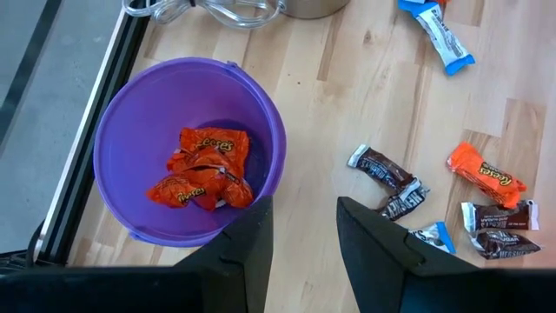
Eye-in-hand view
> How much left-right adjustment before the fingers are lined up with the smooth purple plastic cup seen at column 195, row 92? Report lengths in inches.
left by 3.6 inches
> How much left-right adjustment before the fingers are lined up with the orange candy wrapper seen at column 495, row 182? Report lengths in inches.
right by 8.4 inches
> How much left-right adjustment before the fingers are lined up with the dark candy bar seen at column 499, row 244? Report lengths in inches.
right by 8.3 inches
> How much higher or lower than the tool line is the dark candy bar seen at column 499, row 244, as seen by the wrist camera? Report lengths in inches.
down by 4.9 inches
